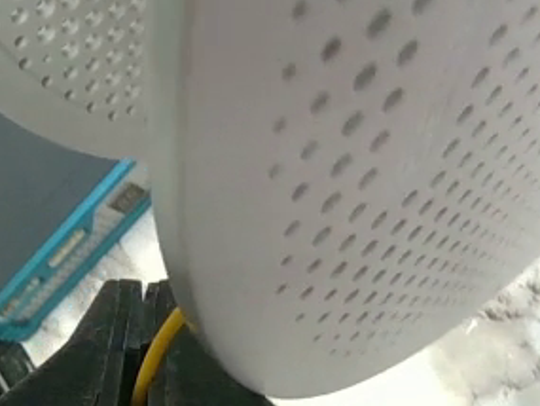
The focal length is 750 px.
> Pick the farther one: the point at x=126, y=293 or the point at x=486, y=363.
The point at x=486, y=363
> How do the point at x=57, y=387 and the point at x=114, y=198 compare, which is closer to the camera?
The point at x=57, y=387
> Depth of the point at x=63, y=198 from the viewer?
About 33.9cm
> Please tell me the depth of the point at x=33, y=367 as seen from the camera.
About 37.8cm
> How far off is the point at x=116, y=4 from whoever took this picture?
About 11.8cm
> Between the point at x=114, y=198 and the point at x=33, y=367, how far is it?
About 10.7cm
